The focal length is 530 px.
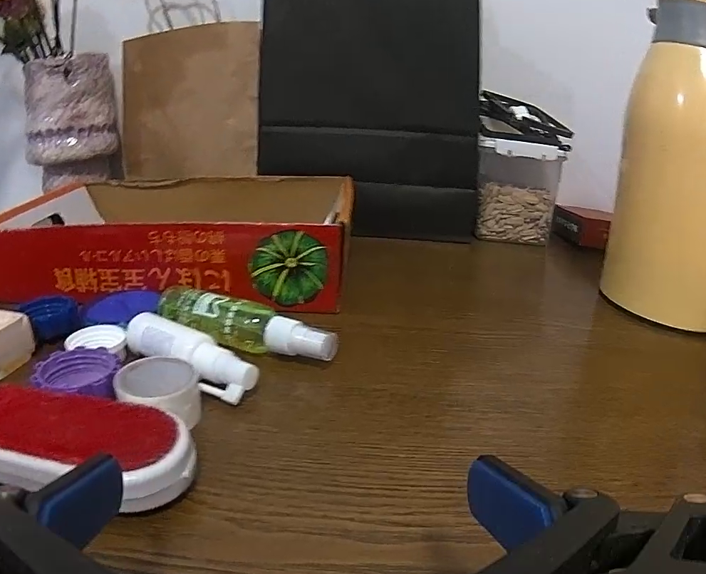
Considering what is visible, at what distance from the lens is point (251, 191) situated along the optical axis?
598mm

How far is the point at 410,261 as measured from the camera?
544mm

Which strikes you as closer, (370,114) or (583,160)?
(370,114)

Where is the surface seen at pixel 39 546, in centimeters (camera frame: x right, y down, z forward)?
(-4.5, 3.7, 6.0)

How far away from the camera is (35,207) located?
0.482 m

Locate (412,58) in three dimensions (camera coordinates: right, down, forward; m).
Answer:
(0.072, -0.261, 0.565)

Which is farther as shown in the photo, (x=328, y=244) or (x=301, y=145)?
(x=301, y=145)

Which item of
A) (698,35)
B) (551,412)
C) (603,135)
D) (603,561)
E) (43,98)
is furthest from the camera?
(603,135)

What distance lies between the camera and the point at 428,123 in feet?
1.921

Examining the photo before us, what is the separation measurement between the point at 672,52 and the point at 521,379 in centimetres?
32.3

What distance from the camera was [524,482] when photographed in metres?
0.111

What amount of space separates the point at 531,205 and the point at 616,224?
168 millimetres

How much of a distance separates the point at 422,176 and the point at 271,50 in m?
0.230

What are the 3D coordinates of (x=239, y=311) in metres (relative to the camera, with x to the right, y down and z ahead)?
(-0.072, 0.016, 0.334)

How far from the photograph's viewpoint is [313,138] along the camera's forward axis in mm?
602

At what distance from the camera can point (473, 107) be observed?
57.3 cm

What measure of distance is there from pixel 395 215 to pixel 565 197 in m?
0.283

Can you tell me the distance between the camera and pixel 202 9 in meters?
0.654

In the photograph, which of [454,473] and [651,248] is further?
[651,248]

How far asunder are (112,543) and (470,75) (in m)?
0.565

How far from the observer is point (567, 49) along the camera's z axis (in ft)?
2.125

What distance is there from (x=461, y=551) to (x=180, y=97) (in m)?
0.630

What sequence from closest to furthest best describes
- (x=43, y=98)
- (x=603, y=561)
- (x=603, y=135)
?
(x=603, y=561), (x=43, y=98), (x=603, y=135)
